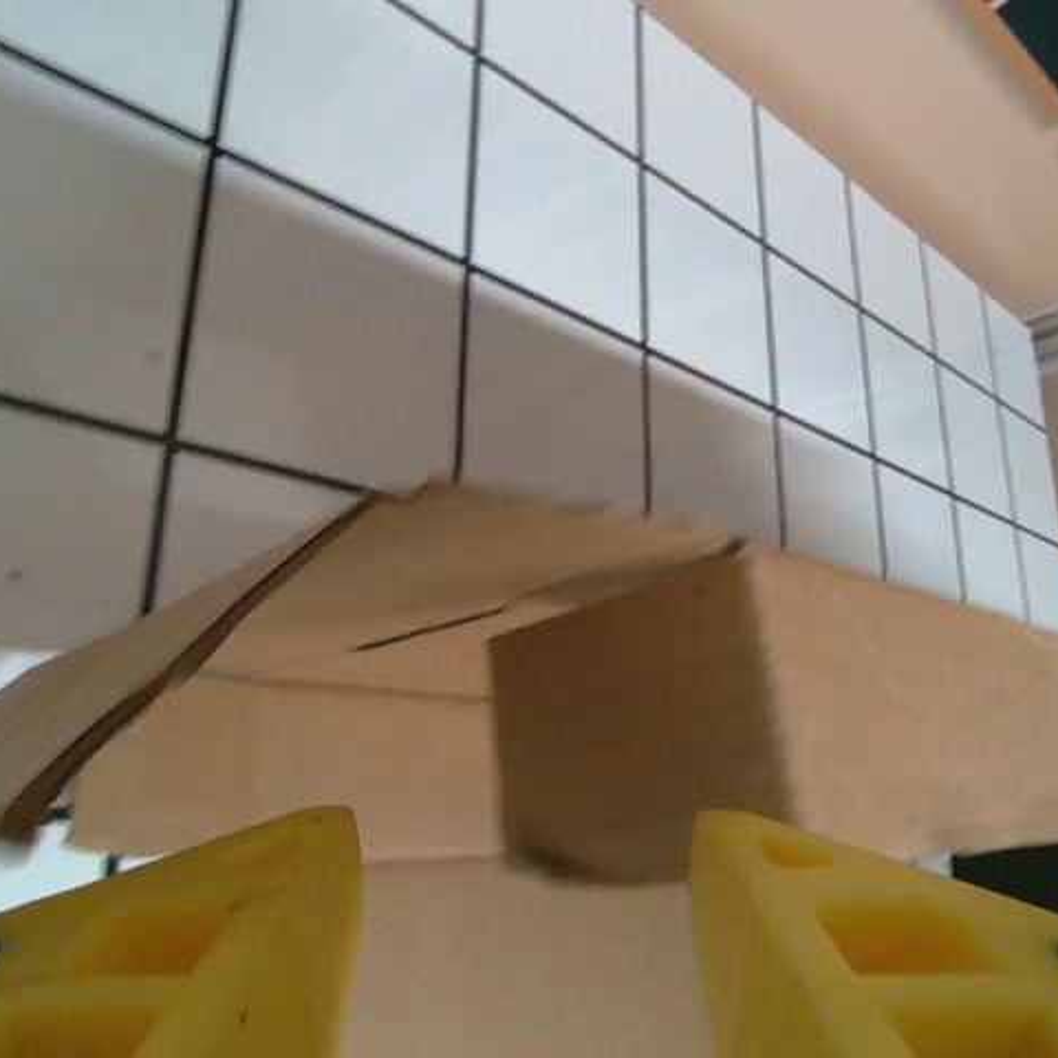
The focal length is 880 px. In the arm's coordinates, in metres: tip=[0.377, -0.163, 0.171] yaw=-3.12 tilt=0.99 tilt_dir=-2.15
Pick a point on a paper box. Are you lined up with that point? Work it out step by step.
Paper box: pixel (675, 673)
Spot straight below the gripper: (85, 823)
Error right in the image ≈ 0.038 m
Error up in the image ≈ 0.023 m
Image right, in the arm's axes = (cos(yaw), sin(yaw)) = (cos(-3.12), sin(-3.12)) = (-1.000, -0.022)
Image up, in the arm's axes = (-sin(yaw), cos(yaw)) = (0.022, -1.000)
Move = error right · image right + error up · image up = 0.038 · (-1.000, -0.022) + 0.023 · (0.022, -1.000) = (-0.037, -0.024) m
Goal = tip + move = (0.377, -0.163) + (-0.037, -0.024) = (0.340, -0.187) m
Length of the move = √((-0.037)² + (-0.024)²) = 0.044 m
Lined up (within 0.02 m)? 0.044 ≥ 0.02, so no
